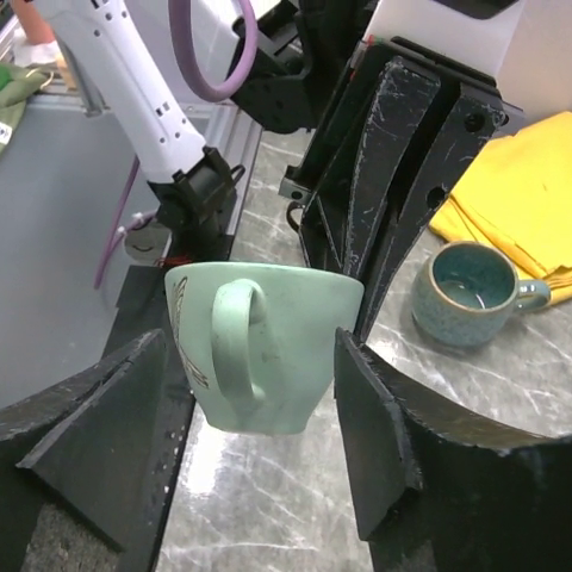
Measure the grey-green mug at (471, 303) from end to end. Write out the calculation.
Physical span: about 11.3 cm
Opposite edges: (445, 343), (504, 256)
Span in pixels = sqrt((504 - 445)^2 + (343 - 256)^2) = 105 px
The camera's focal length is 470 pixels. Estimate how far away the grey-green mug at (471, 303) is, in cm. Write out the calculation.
Depth = focal length * physical span / span in pixels = 470 * 11.3 / 105 = 50.6 cm
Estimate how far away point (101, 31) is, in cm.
40.9
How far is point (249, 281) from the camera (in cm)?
15.8
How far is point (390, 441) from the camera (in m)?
0.08
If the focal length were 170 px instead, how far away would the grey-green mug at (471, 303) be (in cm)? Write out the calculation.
Depth = focal length * physical span / span in pixels = 170 * 11.3 / 105 = 18.3 cm
